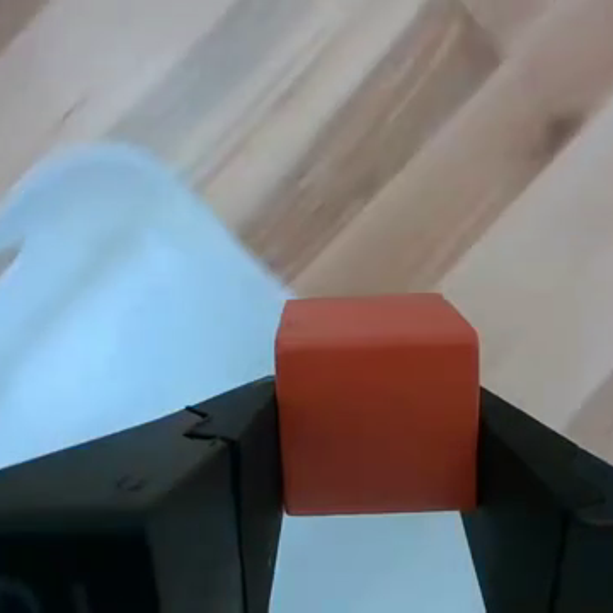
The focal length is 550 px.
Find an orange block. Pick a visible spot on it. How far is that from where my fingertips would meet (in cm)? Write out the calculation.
Where the fingertips would meet: at (365, 408), depth: about 11.0 cm
Orange block: at (373, 355), depth: about 8.2 cm
Ahead = object depth - fingertip depth = 8.2 - 11.0 = -2.8 cm
Right of the fingertips: about -0.1 cm
Down from the fingertips: about -1.3 cm
Straight-line distance = sqrt(ahead^2 + right^2 + down^2) = sqrt((-2.8)^2 + (-0.1)^2 + (-1.3)^2) = 3.1 cm
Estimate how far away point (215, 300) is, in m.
0.220
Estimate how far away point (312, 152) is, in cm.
22.1
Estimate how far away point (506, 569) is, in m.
0.076
